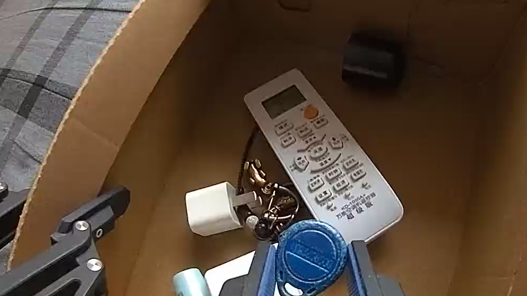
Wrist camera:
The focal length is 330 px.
If the wrist rolled 180 degrees so the camera is upside down, would the pale teal tube show up to the left or right of the white remote?
[A] right
[B] left
=> [A] right
A curtain drawn sideways across the camera's view hides the pale teal tube sooner than the blue key fob. Was it drawn from the left or right?
[A] right
[B] left
=> [B] left
Switching sharp focus from the blue key fob to the white remote, should the focus distance move nearer or farther?
[A] farther
[B] nearer
=> [A] farther
If the image were mistakenly rotated 180 degrees, which side of centre would the cardboard box at (502, 181) land on, right or left?
[A] right
[B] left
=> [B] left
To make 'the blue key fob is ___ the camera than the pale teal tube' true, which would you put in the blank, farther from or closer to?
[A] farther from
[B] closer to
=> [B] closer to
